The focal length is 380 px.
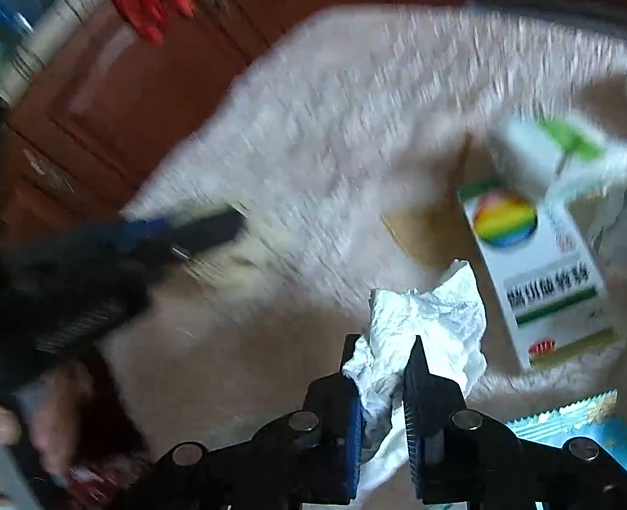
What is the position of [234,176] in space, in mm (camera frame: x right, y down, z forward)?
(-72, -69, 330)

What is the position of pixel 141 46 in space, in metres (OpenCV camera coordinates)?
(-0.309, -0.348, 0.527)

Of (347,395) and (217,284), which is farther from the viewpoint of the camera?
(217,284)

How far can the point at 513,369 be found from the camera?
151mm

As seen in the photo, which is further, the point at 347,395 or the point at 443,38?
the point at 443,38

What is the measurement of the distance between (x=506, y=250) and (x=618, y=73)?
17.7cm

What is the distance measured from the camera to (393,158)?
0.815ft

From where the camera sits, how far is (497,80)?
0.229 m

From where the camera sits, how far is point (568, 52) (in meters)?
0.206

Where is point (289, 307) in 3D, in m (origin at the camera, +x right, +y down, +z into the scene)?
(-0.015, 0.032, 0.234)

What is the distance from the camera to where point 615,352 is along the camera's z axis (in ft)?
0.414

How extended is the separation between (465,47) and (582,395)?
0.892ft

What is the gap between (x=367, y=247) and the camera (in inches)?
8.90

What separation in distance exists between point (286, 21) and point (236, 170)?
1.720ft

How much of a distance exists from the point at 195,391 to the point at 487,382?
18.5 cm

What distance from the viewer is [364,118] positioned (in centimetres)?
28.1

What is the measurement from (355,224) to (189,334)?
0.145m

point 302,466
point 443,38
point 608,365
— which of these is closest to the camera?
point 302,466

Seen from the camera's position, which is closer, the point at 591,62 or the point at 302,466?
the point at 302,466

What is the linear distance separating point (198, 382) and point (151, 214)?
8.35 inches

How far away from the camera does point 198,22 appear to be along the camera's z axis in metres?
0.567

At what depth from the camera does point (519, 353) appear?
132 mm

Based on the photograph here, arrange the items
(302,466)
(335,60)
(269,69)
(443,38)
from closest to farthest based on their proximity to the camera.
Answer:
(302,466) < (443,38) < (335,60) < (269,69)
